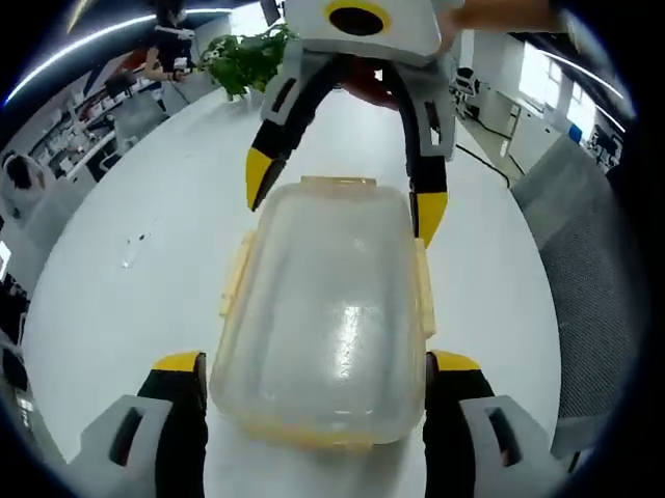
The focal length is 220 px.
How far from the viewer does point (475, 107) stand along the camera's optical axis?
7.823ft

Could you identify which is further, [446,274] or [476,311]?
[446,274]

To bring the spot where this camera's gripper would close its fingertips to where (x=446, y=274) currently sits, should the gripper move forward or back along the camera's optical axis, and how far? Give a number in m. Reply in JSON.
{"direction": "forward", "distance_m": 0.074}

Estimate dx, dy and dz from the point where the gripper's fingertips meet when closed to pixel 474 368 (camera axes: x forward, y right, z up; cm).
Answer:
(-2.9, 9.1, -1.9)

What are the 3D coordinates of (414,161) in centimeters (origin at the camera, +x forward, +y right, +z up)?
(12.0, 5.4, 5.6)

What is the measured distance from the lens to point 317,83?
0.116m

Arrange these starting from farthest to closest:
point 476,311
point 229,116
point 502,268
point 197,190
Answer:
point 229,116
point 197,190
point 502,268
point 476,311

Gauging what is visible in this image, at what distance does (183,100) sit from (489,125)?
12.866ft

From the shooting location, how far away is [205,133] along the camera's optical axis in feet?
1.626

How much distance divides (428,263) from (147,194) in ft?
1.694

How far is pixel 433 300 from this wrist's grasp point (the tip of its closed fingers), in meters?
0.118

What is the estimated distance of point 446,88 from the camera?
0.294 feet

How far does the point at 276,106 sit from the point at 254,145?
34mm

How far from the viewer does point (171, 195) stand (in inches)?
12.50

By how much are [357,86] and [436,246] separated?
7.02 inches

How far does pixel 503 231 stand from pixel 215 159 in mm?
511

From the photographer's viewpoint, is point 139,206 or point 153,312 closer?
point 153,312

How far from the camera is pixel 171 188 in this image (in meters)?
0.332

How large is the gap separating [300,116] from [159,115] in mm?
2573

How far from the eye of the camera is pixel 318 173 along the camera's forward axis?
0.309m

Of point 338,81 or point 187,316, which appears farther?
point 187,316

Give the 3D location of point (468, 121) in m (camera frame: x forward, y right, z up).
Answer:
(2.612, 2.367, 2.167)

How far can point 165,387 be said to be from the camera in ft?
0.229

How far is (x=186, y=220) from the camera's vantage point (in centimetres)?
27.1

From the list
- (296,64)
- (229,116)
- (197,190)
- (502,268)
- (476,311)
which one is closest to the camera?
(296,64)

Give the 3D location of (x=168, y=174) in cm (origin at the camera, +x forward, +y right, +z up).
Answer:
(37.2, -34.4, 17.0)

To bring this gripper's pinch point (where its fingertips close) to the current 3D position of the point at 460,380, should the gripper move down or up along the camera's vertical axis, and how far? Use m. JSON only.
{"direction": "down", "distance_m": 0.019}
